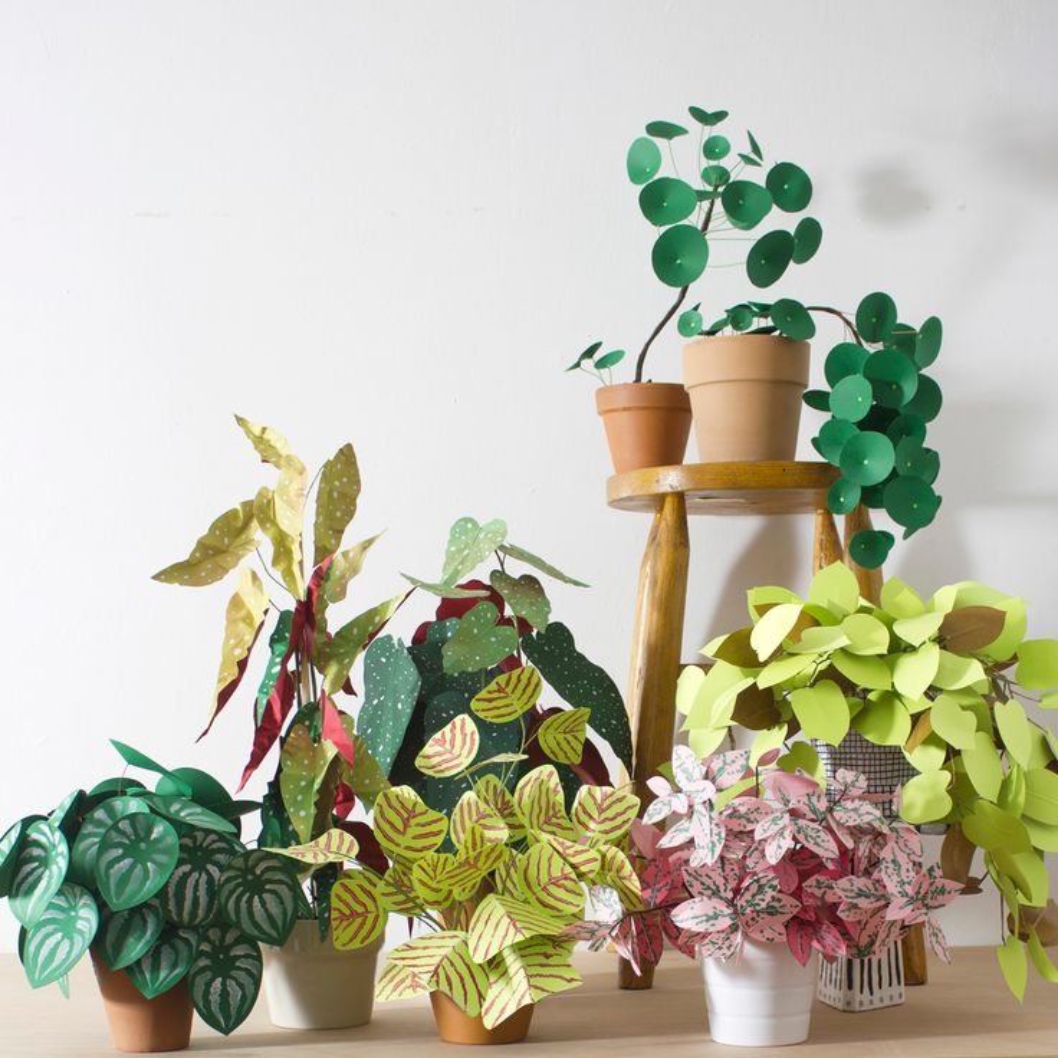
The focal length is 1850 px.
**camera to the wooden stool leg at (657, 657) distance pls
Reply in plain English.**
1.72m from the camera.

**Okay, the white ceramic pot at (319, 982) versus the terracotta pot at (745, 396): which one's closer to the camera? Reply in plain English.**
The closer one is the white ceramic pot.

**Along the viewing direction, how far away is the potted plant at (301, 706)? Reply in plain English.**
1.53m or so.

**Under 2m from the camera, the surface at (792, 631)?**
yep

